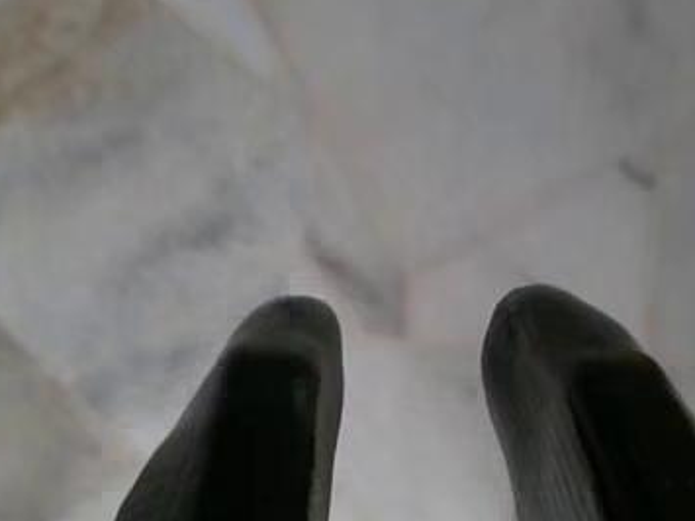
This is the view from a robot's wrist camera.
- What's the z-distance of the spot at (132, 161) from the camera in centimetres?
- Roughly 71.8 cm
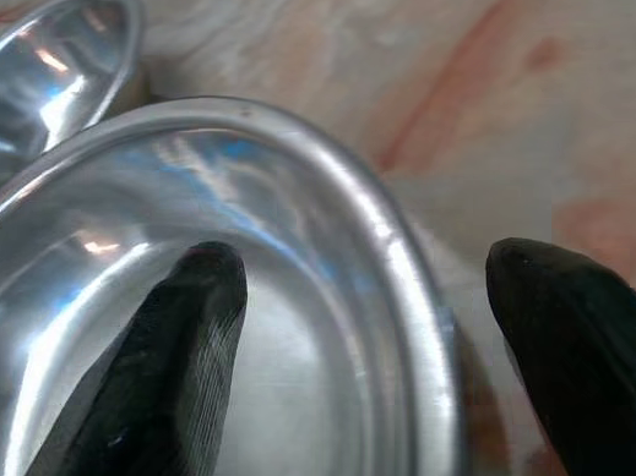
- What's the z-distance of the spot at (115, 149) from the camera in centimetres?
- Roughly 14.8 cm
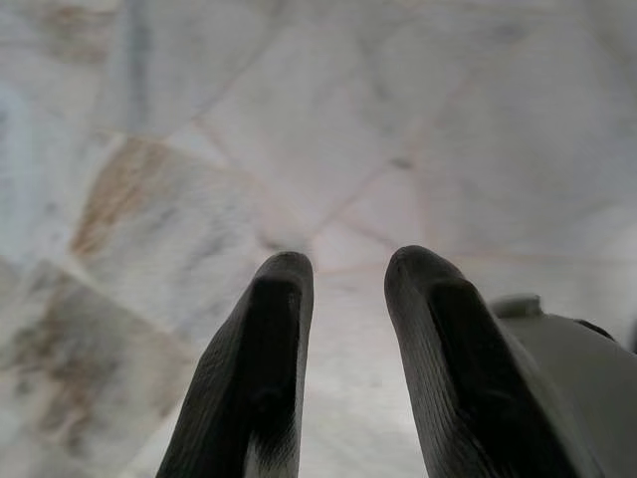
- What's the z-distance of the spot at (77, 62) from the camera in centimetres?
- Roughly 86.0 cm
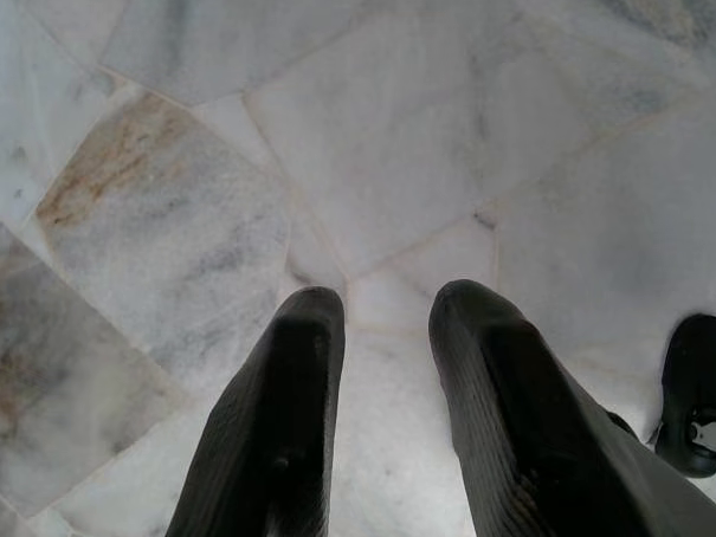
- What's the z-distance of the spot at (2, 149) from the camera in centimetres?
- Roughly 77.0 cm
